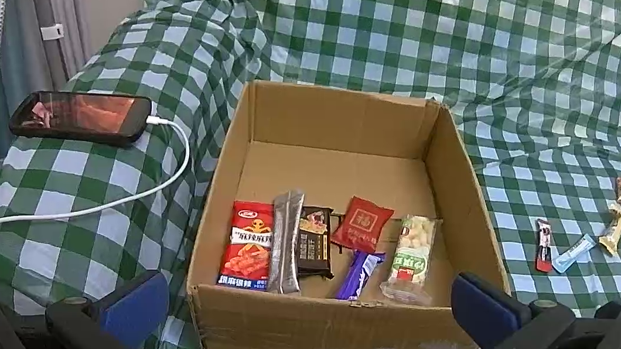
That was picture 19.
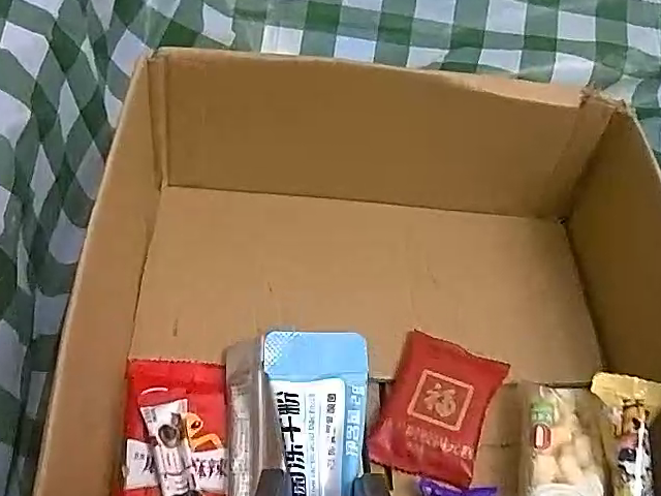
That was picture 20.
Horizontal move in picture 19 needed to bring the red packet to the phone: left.
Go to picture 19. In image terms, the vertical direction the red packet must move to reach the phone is up.
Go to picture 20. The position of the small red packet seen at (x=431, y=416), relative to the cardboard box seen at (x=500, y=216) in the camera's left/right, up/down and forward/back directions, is 60 mm to the left, 112 mm down and 107 mm back.
